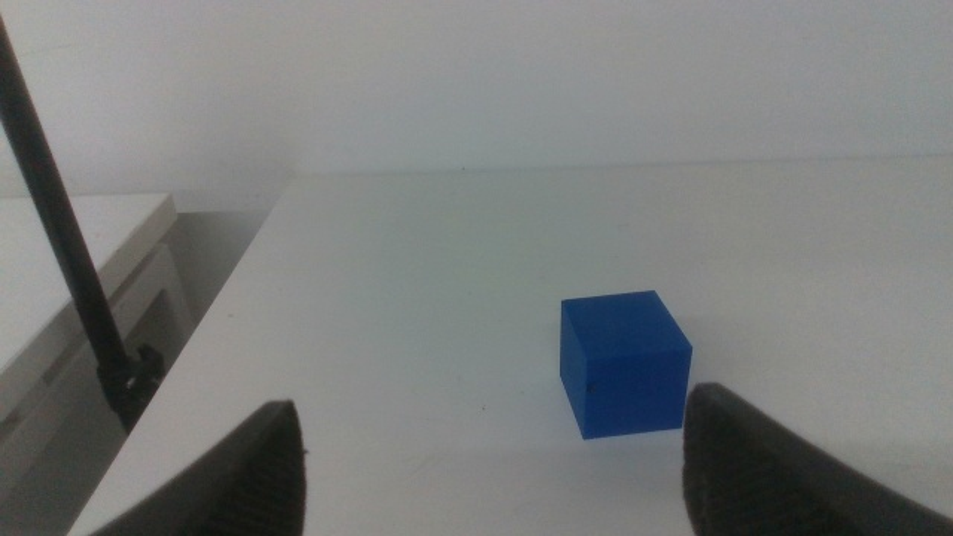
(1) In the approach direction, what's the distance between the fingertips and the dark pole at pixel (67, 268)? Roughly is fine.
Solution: ~0.32 metres.
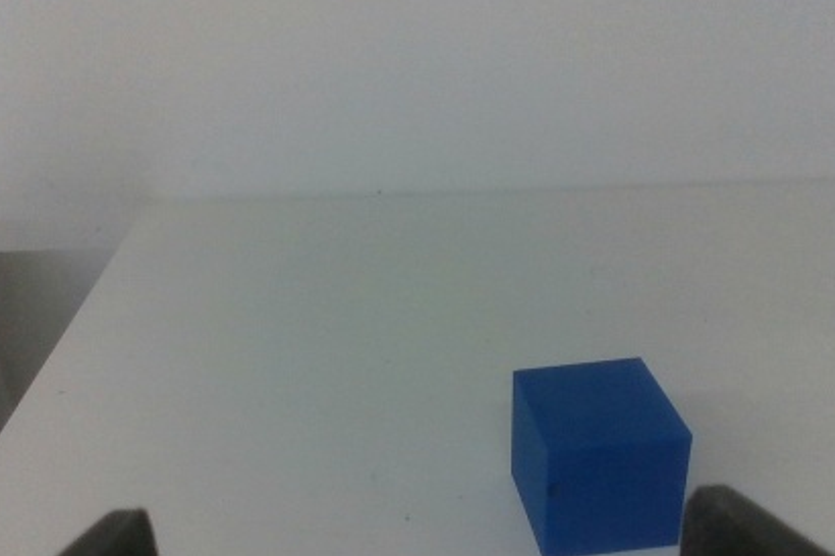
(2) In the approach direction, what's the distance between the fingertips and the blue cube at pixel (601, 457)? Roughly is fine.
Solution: ~0.17 metres.
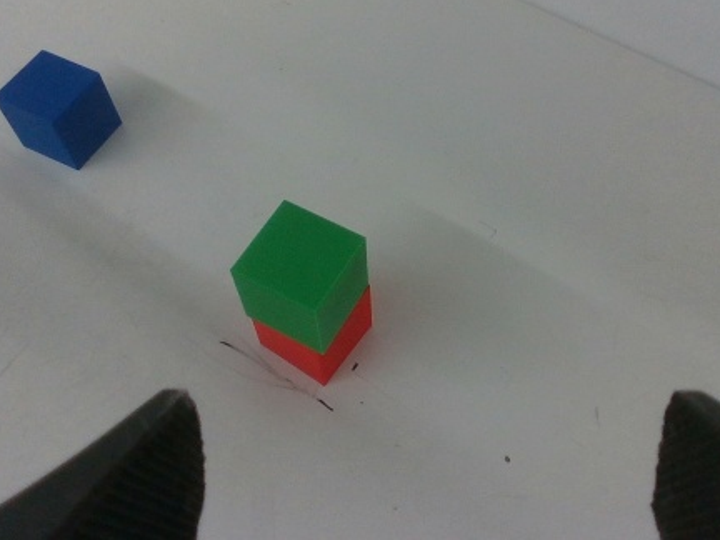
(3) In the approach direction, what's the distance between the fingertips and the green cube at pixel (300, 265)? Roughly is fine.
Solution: ~0.25 metres.
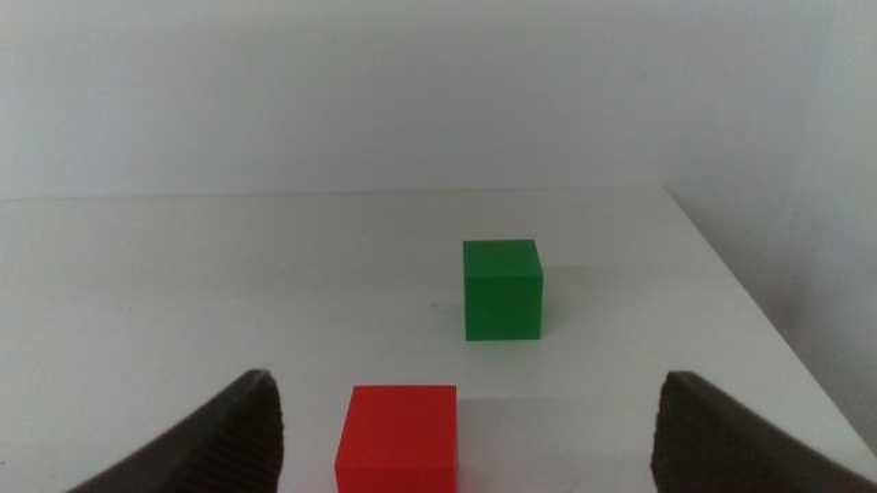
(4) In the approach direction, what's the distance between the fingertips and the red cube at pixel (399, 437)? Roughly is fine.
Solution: ~0.12 metres.
